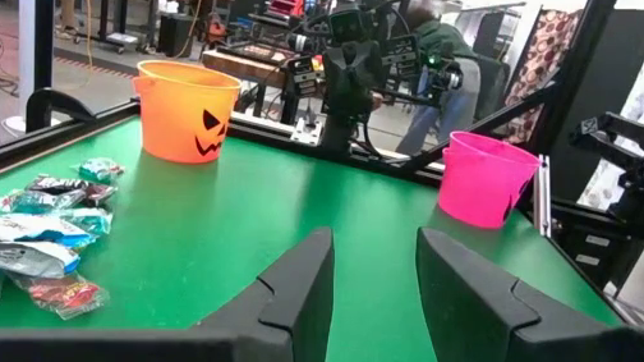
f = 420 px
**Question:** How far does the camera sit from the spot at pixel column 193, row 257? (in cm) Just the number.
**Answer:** 40

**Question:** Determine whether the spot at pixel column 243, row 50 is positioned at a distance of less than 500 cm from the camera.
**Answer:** yep

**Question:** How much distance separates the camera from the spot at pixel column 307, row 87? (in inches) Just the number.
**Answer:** 24

